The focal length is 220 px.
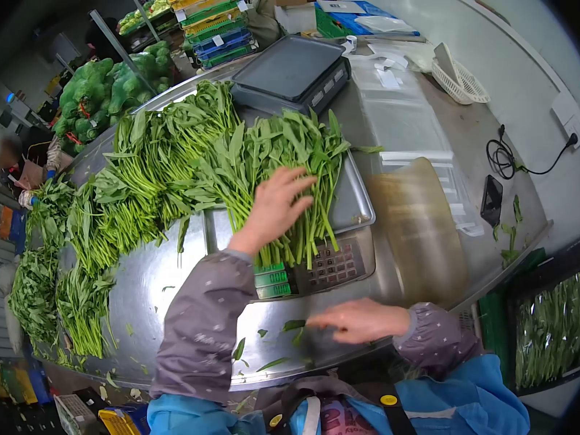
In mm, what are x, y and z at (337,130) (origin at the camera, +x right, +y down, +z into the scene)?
(108, -199, 473)

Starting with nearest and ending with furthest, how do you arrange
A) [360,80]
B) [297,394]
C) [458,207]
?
[297,394] → [458,207] → [360,80]

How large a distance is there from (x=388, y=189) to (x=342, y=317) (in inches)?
14.96

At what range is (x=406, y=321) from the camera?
0.842 ft

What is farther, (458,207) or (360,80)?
(360,80)

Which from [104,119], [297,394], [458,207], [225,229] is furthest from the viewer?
[104,119]

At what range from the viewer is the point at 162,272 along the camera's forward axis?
538 millimetres

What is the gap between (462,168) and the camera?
54.3 centimetres

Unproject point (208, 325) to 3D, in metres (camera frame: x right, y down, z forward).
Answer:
(-0.096, 0.128, 0.229)

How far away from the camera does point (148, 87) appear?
4.105ft

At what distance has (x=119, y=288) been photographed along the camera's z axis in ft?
1.774

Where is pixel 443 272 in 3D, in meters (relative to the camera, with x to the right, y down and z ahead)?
(0.365, 0.127, 0.422)

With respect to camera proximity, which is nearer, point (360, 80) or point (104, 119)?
point (360, 80)

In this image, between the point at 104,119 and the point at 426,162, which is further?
the point at 104,119

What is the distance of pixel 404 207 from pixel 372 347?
1.154 ft

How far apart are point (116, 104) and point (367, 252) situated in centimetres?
191.8

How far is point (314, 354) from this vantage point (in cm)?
42.8

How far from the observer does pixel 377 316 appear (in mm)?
275

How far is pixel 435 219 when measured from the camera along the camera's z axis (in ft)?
1.465

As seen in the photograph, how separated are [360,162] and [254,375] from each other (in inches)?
24.68

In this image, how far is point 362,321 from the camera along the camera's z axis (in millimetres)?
280

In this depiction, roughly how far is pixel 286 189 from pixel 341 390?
30.0cm

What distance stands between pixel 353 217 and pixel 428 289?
0.277m
